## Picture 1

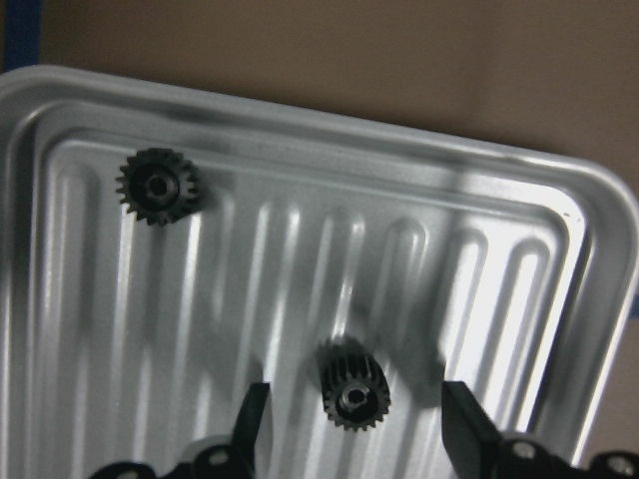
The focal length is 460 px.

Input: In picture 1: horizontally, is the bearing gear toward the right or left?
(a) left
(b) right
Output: a
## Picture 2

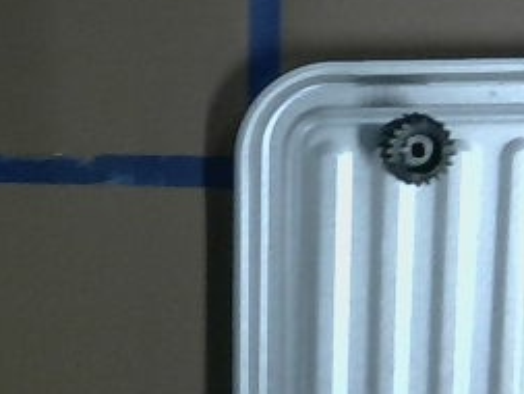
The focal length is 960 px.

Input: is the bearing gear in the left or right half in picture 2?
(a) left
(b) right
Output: b
